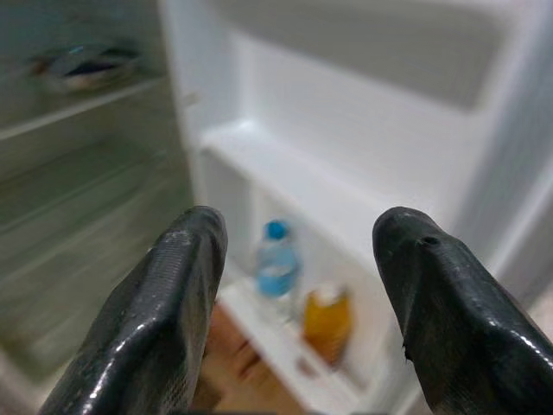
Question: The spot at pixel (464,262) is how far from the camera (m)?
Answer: 0.067 meters.

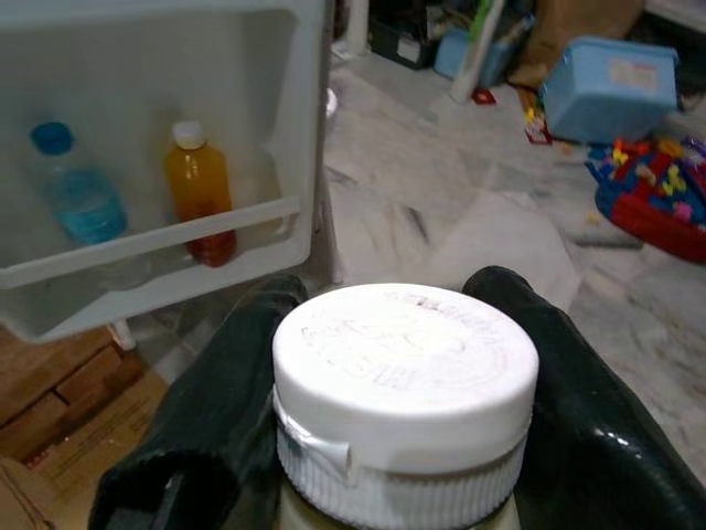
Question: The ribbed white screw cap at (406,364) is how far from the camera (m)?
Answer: 0.059 meters.

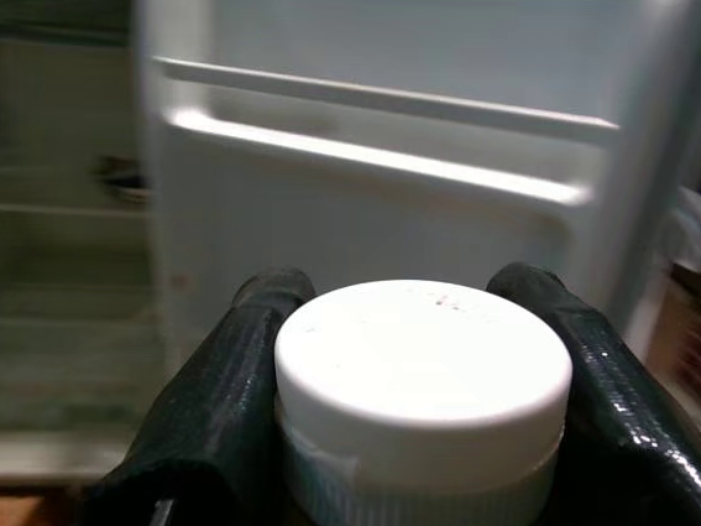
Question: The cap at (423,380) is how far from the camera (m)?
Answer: 0.059 meters.

